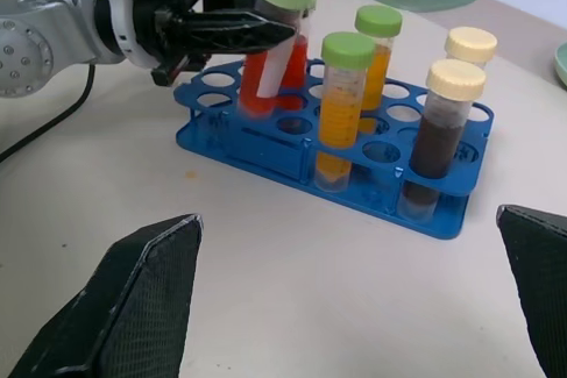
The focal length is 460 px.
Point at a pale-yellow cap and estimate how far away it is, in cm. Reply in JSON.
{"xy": [459, 80], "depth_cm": 24.9}
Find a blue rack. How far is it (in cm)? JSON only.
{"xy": [277, 147], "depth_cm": 33.8}
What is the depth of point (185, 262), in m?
0.090
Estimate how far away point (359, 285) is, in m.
0.300
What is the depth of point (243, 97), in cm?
34.1
